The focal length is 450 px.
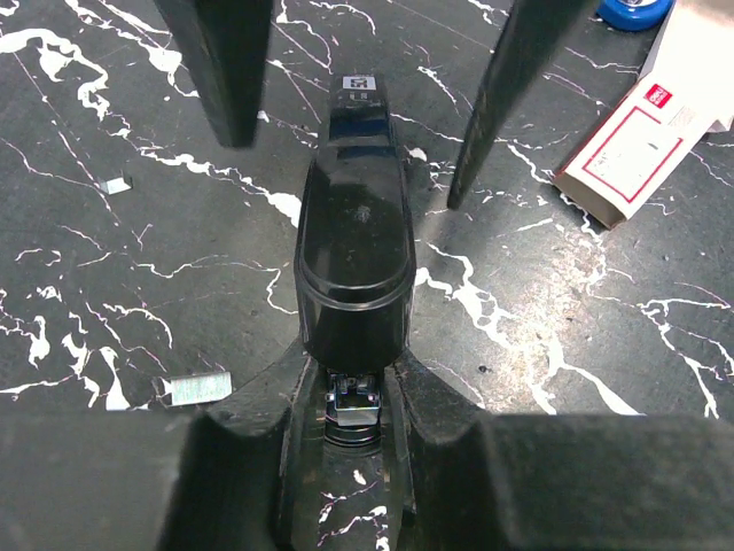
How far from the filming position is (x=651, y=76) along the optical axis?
0.211 meters

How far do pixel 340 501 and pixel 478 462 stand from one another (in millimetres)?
187

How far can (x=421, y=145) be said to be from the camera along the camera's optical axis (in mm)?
225

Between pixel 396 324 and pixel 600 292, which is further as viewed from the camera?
pixel 600 292

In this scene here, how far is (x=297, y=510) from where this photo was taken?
0.063 m

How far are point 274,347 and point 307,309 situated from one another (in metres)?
0.119

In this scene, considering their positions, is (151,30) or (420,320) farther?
(151,30)

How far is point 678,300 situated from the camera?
0.681 feet

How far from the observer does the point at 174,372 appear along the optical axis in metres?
0.209

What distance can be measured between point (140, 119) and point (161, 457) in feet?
0.798

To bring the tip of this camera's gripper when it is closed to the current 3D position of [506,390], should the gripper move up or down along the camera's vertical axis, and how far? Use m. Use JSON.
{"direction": "down", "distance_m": 0.032}

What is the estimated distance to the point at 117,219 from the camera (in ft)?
0.731

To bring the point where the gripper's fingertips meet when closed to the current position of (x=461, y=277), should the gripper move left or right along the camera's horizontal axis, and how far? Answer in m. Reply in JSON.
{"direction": "right", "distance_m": 0.050}

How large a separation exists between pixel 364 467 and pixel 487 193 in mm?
141

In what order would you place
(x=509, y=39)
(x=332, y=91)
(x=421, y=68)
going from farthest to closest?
(x=421, y=68) > (x=332, y=91) > (x=509, y=39)

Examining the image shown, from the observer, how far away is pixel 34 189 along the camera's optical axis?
227mm

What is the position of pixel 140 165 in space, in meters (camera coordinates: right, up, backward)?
(-0.111, 0.057, -0.228)

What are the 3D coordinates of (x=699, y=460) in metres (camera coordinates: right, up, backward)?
(0.024, -0.013, -0.031)

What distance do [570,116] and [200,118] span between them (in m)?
0.189

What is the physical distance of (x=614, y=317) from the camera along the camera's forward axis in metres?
0.207

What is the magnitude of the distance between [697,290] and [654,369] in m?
0.043

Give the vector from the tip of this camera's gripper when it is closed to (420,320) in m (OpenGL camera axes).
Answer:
(0.030, -0.001, -0.060)

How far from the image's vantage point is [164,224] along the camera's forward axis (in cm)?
22.2

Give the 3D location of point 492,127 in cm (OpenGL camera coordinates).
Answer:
(3.4, 3.8, -11.2)

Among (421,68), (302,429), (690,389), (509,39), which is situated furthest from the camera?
(421,68)

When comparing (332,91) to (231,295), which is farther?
(231,295)

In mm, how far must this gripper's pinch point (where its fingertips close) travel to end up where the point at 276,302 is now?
74
